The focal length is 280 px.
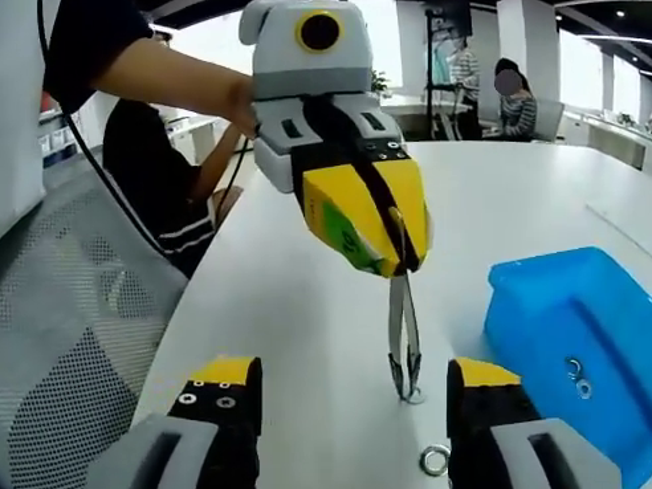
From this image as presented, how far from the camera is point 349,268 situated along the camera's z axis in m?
0.269

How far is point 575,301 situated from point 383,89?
10.578 feet

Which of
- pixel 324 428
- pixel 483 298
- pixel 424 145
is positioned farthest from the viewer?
pixel 424 145

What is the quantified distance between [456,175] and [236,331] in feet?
1.442

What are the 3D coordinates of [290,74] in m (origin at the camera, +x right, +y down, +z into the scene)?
(-0.024, -0.101, 0.145)

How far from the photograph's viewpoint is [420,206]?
10.1 cm

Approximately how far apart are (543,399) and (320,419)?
0.128 m

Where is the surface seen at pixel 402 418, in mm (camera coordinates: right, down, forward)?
(41, 102, 136)

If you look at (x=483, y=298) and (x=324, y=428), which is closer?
(x=324, y=428)

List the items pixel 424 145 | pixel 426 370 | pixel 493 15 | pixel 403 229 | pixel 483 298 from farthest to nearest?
pixel 493 15, pixel 424 145, pixel 483 298, pixel 426 370, pixel 403 229

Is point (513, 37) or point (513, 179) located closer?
point (513, 179)

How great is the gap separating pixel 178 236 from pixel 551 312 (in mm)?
779

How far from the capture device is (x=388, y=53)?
3402 millimetres

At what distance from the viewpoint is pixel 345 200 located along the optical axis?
9.8cm

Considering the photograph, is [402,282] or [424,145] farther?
[424,145]

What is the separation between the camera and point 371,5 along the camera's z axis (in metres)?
3.008

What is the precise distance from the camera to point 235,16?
3170 mm

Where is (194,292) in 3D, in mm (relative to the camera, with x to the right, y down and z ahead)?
(-136, 49, 262)

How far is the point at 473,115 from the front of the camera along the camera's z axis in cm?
200.5

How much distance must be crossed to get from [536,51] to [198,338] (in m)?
4.522

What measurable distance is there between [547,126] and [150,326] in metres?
2.567

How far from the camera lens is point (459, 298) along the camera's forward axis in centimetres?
21.0

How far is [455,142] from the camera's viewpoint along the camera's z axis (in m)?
0.679
